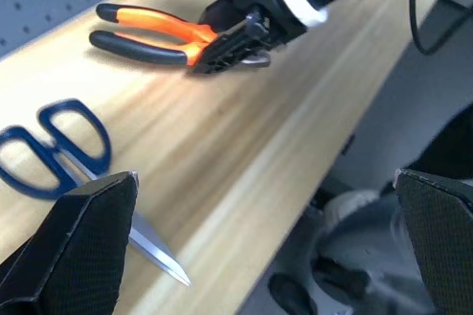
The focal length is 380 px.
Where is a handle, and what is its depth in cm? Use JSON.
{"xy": [12, 134], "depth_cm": 28.5}
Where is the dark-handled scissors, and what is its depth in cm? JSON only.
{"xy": [144, 237], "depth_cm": 25.3}
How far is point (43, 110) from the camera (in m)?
0.300
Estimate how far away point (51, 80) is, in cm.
32.5
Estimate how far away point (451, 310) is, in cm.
7.7
